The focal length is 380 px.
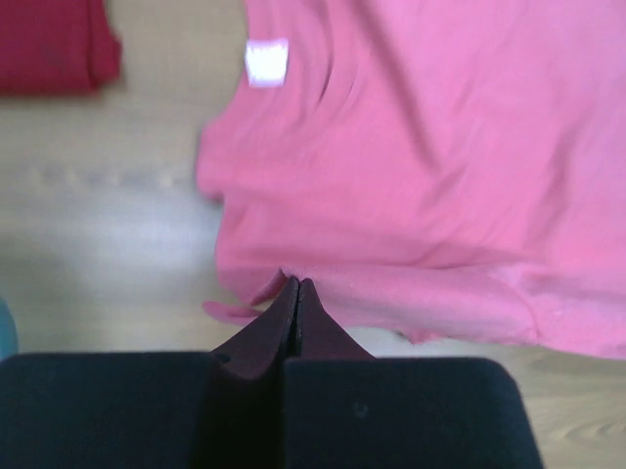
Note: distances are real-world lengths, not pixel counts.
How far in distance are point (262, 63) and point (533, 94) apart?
0.835 ft

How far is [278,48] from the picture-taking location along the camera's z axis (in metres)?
0.314

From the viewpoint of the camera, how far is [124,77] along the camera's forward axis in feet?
0.946

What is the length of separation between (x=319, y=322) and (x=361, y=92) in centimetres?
27.2

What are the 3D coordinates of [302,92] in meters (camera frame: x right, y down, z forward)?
(-0.011, -0.120, 0.313)

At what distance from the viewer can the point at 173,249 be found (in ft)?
0.947

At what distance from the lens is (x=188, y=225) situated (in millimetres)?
292

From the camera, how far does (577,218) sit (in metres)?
0.348

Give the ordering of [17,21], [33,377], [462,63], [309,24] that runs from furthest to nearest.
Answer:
[462,63], [309,24], [17,21], [33,377]

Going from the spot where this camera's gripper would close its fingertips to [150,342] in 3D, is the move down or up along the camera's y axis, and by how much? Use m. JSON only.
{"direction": "down", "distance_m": 0.058}

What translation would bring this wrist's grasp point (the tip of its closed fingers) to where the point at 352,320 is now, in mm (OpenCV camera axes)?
(33, 41, 129)

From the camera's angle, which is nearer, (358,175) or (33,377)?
(33,377)

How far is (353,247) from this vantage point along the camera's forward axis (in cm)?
30.2

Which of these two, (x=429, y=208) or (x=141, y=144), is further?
(x=429, y=208)

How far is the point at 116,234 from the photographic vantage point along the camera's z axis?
11.04 inches

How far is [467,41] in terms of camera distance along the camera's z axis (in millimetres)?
347

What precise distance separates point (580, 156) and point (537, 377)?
213mm

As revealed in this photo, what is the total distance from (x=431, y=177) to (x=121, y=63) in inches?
10.42

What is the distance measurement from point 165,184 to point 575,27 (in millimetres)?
411

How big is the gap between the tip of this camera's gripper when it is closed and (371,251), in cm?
16.3

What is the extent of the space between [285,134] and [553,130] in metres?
0.256

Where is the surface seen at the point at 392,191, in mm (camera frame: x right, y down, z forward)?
(65, -41, 323)

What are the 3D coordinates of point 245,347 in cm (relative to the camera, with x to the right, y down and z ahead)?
(-1.5, 2.3, 8.1)

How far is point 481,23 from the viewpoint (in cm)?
35.1

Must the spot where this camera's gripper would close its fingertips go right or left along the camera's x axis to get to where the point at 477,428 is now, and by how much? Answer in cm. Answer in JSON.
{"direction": "right", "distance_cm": 1.9}

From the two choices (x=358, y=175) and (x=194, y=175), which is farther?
(x=358, y=175)

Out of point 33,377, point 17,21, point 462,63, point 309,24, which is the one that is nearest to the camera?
point 33,377
